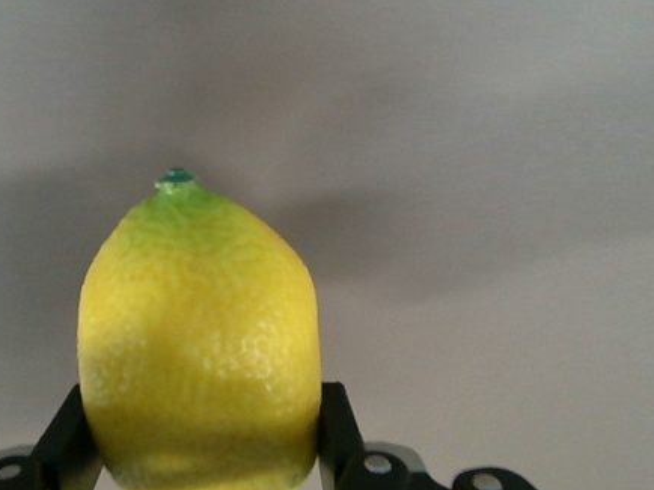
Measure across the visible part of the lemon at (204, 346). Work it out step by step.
True size ≈ 5.5 cm
Opposite edges: (79, 346), (318, 346)
Apparent size = 318 − 79 = 239 px
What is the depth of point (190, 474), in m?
0.126
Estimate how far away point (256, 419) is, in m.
0.122
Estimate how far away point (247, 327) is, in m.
0.121
